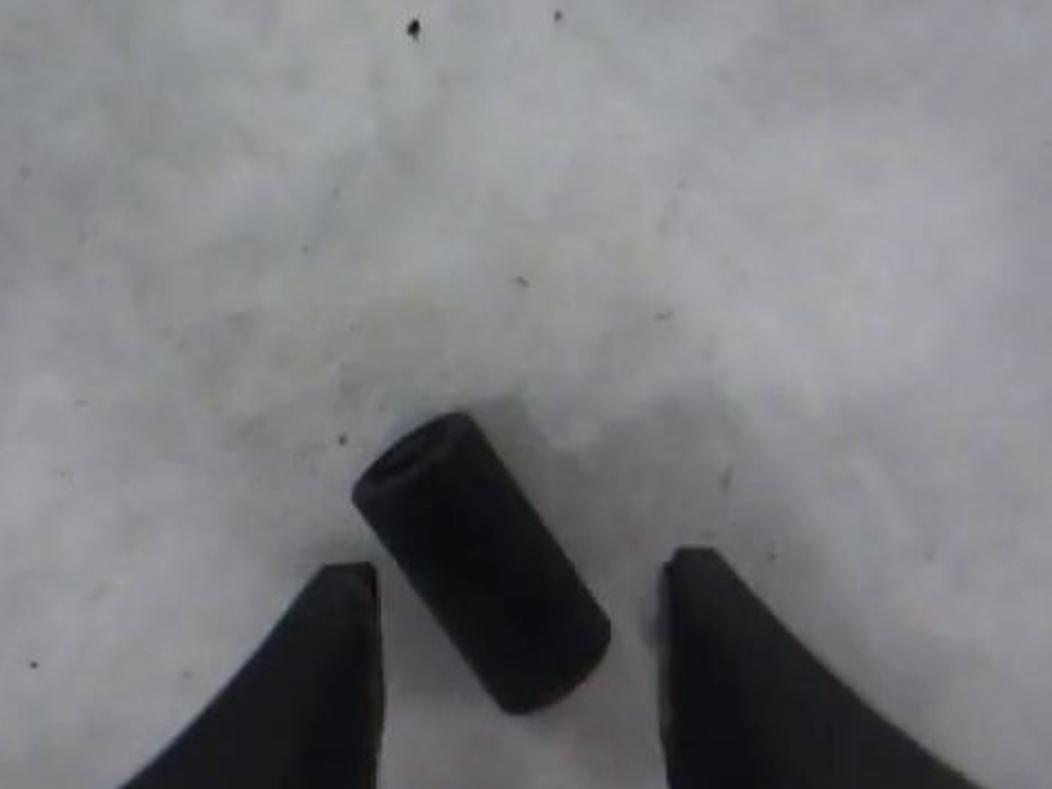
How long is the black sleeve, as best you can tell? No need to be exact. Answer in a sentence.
In real life, the black sleeve is about 38 millimeters long.

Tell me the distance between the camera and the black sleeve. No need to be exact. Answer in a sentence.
The z-distance from the camera to the black sleeve is 131 millimeters.

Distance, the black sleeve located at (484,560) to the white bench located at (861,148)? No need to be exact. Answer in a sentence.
The vector from the black sleeve to the white bench has a length of 68 millimeters.

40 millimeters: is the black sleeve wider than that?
no

